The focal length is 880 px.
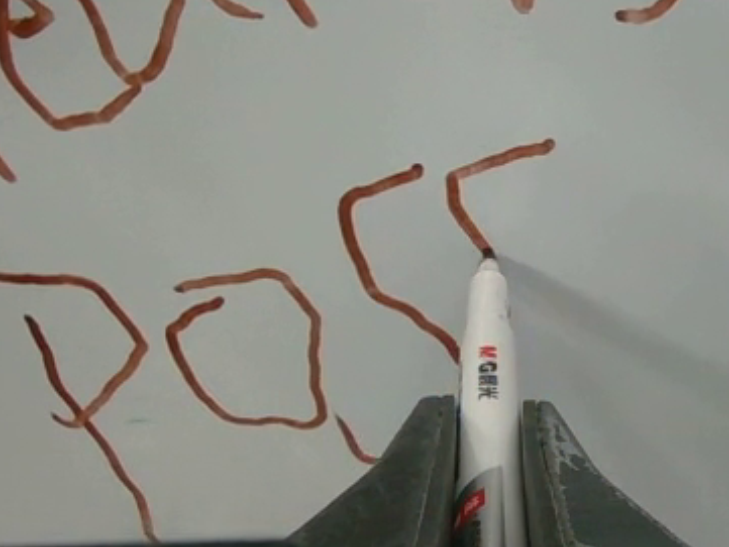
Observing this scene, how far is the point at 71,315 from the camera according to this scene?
230 millimetres

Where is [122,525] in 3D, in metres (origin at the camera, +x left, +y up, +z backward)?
(0.069, -0.073, -0.268)

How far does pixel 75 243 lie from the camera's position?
218mm

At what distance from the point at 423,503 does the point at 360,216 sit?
10.7 cm

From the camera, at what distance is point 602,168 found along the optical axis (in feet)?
0.573

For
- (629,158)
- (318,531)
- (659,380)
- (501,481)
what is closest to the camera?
(318,531)

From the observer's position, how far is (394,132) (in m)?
0.183

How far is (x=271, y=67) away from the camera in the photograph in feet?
0.598

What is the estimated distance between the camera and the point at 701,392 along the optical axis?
0.195 m

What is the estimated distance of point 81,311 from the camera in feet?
0.750

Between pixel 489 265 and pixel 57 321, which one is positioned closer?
pixel 489 265

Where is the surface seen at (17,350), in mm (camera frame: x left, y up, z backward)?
(88, -20, -241)

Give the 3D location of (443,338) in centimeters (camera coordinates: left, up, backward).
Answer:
(-1.9, -1.5, -20.5)

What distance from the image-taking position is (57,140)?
204mm

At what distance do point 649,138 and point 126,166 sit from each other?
0.373 ft

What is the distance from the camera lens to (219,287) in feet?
0.702

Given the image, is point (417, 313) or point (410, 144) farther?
point (417, 313)

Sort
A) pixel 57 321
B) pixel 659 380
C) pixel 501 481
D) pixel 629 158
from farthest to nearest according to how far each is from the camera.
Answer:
1. pixel 57 321
2. pixel 659 380
3. pixel 629 158
4. pixel 501 481

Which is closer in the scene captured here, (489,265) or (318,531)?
(318,531)

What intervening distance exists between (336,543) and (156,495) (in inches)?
7.40

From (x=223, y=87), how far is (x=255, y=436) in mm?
95

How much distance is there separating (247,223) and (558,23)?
0.270 ft

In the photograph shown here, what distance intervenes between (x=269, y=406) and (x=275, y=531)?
0.046 meters
